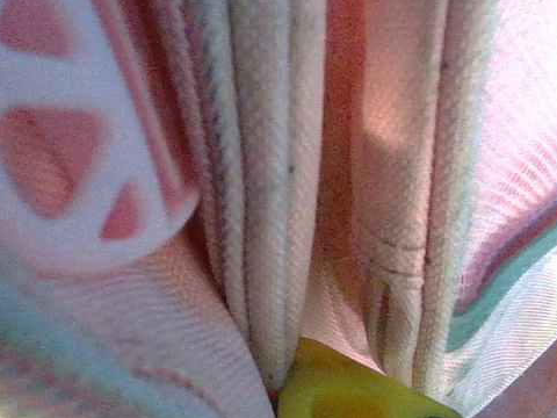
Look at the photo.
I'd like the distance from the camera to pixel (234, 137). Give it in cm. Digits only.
6.5
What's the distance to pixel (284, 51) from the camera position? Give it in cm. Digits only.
6.2
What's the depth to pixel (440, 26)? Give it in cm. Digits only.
6.7
